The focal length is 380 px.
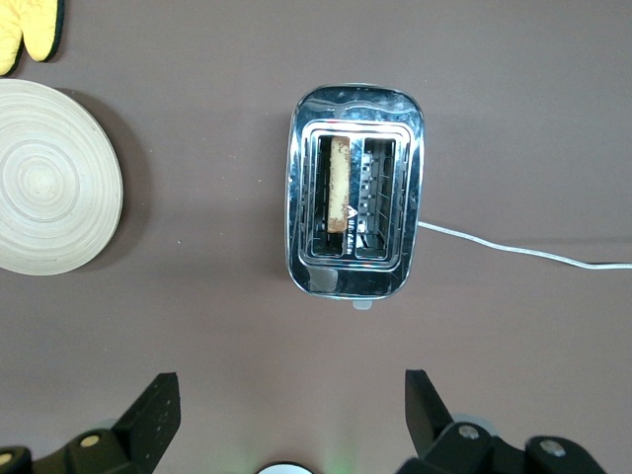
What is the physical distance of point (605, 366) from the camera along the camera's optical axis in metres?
0.66

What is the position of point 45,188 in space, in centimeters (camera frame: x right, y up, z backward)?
(-44.9, 8.3, -62.4)

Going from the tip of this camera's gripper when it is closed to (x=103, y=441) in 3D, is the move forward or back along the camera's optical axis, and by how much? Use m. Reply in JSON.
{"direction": "back", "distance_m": 0.060}

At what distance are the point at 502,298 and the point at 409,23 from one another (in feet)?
1.52

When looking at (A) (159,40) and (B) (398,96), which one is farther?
(A) (159,40)

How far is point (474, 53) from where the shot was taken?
0.57 m

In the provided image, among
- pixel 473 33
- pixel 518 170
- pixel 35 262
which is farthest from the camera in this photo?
pixel 35 262

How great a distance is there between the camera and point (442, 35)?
0.57 meters

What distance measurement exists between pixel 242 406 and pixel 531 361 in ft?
1.72

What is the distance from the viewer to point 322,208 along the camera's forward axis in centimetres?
46.3

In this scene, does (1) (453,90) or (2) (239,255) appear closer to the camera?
(1) (453,90)

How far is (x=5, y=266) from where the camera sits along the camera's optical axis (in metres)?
0.65

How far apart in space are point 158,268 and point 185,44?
1.186 ft

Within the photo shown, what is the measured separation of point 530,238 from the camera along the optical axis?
0.62 metres

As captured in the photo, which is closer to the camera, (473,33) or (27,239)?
(473,33)

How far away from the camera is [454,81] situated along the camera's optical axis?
0.58m

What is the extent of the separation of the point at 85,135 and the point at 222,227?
0.826 ft

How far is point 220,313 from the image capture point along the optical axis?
666mm

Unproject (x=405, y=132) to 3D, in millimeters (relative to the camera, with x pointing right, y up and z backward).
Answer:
(96, 117, -423)

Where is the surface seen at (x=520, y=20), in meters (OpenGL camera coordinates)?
(0.299, 0.323, -0.559)

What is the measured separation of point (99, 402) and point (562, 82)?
3.147 feet

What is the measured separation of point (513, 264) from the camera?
63.2 cm

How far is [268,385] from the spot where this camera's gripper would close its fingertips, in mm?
571

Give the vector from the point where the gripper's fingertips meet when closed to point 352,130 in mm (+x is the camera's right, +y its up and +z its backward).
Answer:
(48, 179, -259)

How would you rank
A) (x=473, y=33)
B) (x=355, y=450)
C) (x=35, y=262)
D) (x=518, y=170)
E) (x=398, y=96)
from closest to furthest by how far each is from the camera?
(x=398, y=96), (x=473, y=33), (x=518, y=170), (x=35, y=262), (x=355, y=450)

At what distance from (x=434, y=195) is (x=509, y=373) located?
1.146ft

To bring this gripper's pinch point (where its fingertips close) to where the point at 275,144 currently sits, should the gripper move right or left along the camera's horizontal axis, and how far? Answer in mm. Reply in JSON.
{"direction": "left", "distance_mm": 58}
